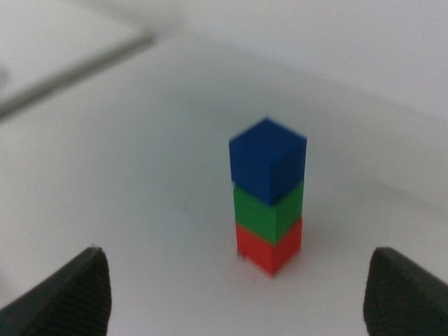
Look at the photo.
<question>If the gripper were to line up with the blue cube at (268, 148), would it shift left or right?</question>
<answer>right</answer>
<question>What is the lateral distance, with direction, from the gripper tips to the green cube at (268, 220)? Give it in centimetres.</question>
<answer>4.1 centimetres right</answer>
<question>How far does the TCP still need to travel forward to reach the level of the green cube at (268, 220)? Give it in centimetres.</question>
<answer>about 25.3 centimetres</answer>
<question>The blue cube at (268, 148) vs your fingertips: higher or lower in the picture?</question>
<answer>higher</answer>
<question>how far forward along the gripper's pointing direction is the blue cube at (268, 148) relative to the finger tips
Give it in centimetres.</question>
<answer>about 24.3 centimetres</answer>
